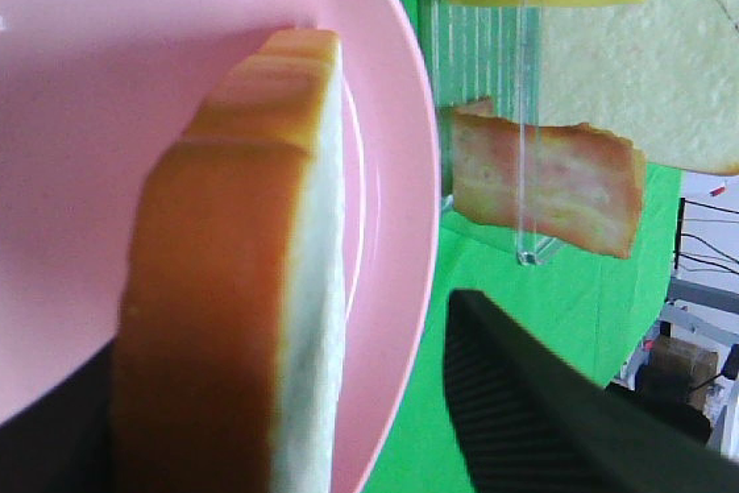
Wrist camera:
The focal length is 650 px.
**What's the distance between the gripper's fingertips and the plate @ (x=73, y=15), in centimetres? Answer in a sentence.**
The plate @ (x=73, y=15) is located 8.6 centimetres from the end effector's fingertips.

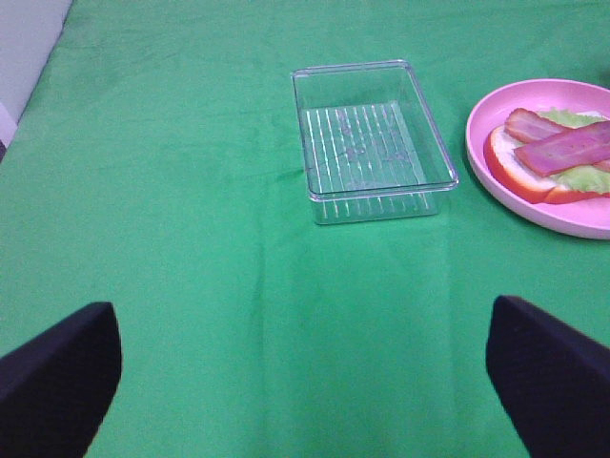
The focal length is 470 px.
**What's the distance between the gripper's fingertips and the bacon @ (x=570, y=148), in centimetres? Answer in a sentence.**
The bacon @ (x=570, y=148) is located 43.7 centimetres from the end effector's fingertips.

